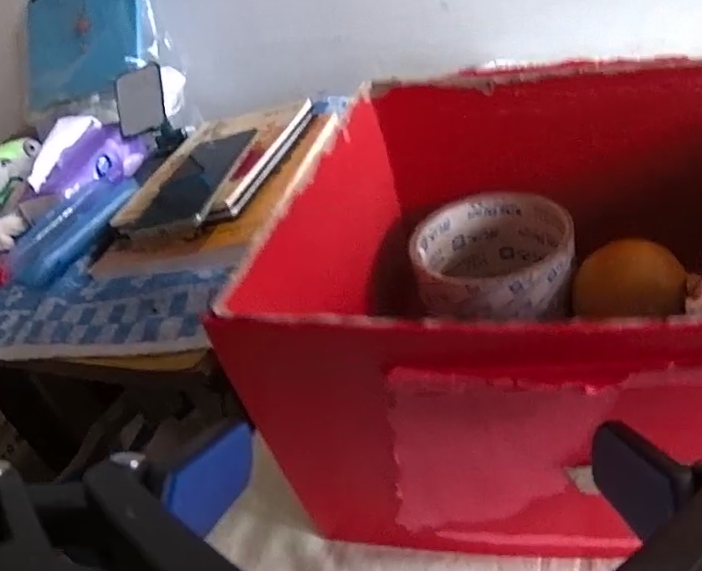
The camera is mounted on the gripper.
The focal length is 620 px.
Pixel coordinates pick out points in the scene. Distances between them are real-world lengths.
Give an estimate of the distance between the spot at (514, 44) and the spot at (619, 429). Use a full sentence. distance from the spot at (514, 44) to the spot at (619, 429) is roughly 64.6 cm
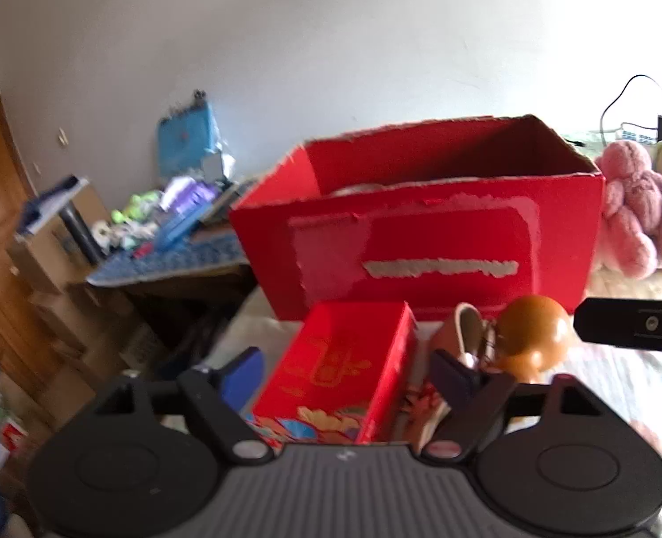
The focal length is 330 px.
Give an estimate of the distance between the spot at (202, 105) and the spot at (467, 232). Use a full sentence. distance from the spot at (202, 105) to the spot at (467, 232) is roughly 88.2 cm
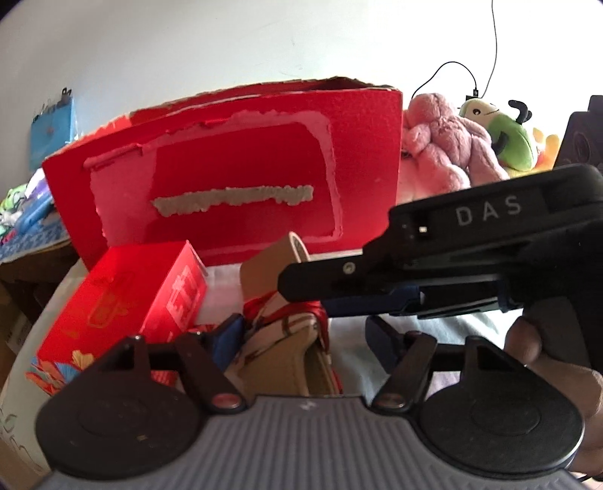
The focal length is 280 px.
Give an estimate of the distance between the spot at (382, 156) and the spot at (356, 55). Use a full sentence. distance from the spot at (382, 156) to the spot at (356, 55) is roughly 60.6 cm
